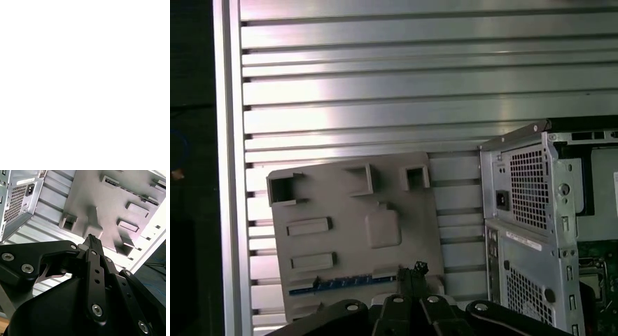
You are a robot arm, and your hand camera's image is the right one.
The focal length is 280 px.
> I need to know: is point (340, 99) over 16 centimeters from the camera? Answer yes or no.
Yes.
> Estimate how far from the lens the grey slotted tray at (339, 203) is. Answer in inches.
14.5 inches.
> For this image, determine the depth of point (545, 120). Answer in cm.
21.6 centimeters.
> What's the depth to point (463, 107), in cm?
38.4 centimeters.
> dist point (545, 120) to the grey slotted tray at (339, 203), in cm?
25.9 centimeters.
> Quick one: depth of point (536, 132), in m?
0.230 meters.
